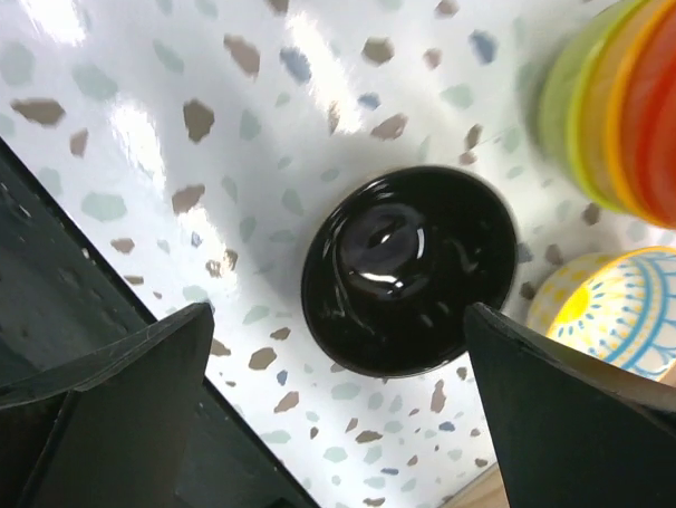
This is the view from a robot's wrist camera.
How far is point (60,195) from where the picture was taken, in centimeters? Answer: 21.6 centimeters.
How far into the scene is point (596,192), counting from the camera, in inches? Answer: 8.4 inches.
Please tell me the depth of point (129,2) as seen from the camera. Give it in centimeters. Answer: 19.3 centimeters.
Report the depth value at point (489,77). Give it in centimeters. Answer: 24.5 centimeters.
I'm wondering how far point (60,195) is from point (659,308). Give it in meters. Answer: 0.374 meters.
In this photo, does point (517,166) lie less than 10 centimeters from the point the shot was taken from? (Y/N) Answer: N.
